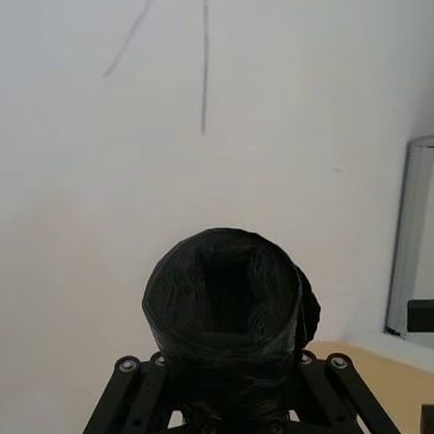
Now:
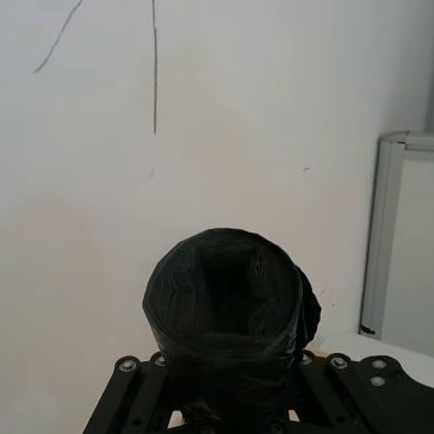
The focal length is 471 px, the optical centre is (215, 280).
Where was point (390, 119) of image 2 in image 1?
[420, 124]
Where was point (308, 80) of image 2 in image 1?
[343, 85]
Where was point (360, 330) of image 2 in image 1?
[385, 330]
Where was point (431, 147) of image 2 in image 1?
out of view
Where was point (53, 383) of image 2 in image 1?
[105, 362]
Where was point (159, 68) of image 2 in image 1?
[209, 74]
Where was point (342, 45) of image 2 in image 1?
[376, 52]
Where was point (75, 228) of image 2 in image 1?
[131, 219]
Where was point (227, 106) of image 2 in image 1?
[268, 109]
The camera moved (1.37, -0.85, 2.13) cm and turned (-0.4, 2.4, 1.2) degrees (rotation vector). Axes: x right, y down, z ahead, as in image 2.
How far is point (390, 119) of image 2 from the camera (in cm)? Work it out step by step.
In image 1: (420, 124)
Lens distortion: small
Corrected for the turn = (420, 124) rotated by (0.4, -2.4, -1.2) degrees = (394, 119)
Shift in x = 394 - 390 = 4 px, too small to triangulate
Depth by eye ≈ 61.3 cm
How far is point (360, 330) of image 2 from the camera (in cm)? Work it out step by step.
In image 1: (385, 330)
Lens distortion: small
Corrected for the turn = (385, 330) rotated by (0.4, -2.4, -1.2) degrees = (364, 323)
Shift in y = 323 - 330 = -7 px, too small to triangulate
Depth by eye ≈ 72.2 cm
